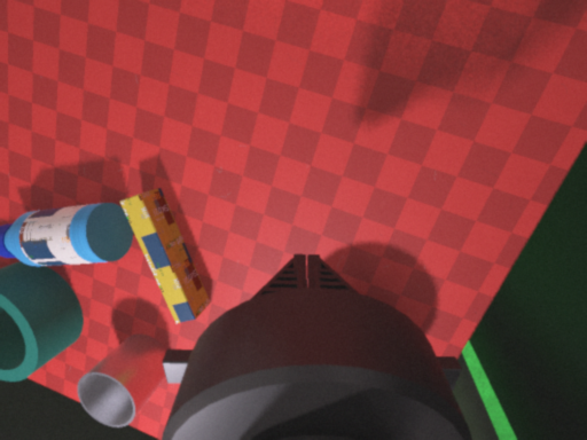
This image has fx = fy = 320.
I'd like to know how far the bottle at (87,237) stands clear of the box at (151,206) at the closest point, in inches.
0.7
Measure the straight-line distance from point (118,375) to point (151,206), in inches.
5.6
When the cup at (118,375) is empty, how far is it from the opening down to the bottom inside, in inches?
1.9
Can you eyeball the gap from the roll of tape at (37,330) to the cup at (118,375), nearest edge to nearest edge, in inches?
1.8
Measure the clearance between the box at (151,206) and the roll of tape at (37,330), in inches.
4.7
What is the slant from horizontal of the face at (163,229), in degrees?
89
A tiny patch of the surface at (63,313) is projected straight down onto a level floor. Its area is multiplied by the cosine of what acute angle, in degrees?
90
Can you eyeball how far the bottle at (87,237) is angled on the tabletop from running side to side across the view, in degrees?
8
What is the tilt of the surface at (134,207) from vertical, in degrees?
90
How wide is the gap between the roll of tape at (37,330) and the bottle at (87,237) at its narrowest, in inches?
0.7
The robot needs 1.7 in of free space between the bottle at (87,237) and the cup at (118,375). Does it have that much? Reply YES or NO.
YES
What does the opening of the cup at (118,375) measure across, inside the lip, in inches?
2.0
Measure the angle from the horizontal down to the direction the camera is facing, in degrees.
70
